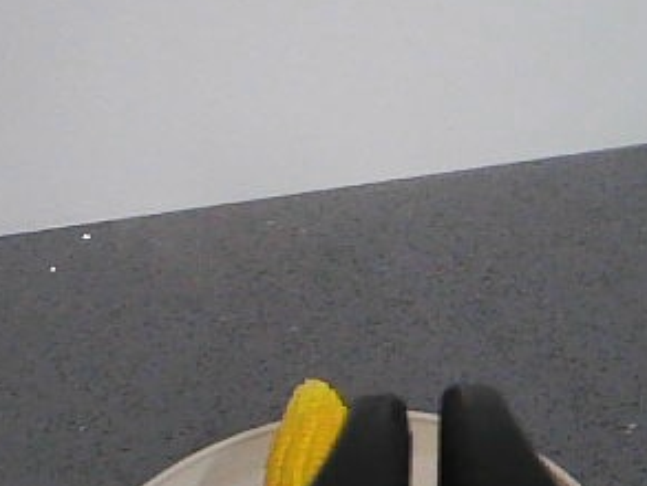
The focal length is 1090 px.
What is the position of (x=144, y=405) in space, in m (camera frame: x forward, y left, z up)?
(0.506, 0.080, -0.073)

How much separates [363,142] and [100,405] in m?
0.248

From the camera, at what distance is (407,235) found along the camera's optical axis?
60.6 cm

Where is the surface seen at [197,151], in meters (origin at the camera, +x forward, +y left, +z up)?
(0.668, 0.076, 0.055)

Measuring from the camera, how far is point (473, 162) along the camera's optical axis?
688mm

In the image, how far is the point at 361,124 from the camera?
0.671m

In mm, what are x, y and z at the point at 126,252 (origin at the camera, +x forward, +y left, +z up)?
(627, 110, -6)

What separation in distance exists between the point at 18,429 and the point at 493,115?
13.30 inches

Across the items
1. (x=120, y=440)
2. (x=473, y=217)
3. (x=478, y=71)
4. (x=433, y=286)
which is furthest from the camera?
(x=478, y=71)

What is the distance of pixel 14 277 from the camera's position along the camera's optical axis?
620 millimetres

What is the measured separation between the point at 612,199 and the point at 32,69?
0.338 m

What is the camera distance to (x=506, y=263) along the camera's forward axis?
1.869 feet

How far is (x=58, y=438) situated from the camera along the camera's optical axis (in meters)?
0.495

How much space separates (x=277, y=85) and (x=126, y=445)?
25.3cm

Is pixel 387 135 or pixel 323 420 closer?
pixel 323 420

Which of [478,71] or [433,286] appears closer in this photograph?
[433,286]

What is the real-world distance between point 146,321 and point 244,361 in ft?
0.220

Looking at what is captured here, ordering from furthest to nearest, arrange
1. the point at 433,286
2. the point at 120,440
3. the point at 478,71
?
the point at 478,71 > the point at 433,286 > the point at 120,440

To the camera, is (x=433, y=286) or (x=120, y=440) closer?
(x=120, y=440)

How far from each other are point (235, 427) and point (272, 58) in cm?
24.7

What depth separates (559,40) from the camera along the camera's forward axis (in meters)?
0.658

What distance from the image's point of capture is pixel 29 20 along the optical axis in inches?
24.38

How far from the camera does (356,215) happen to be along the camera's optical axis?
0.632 metres
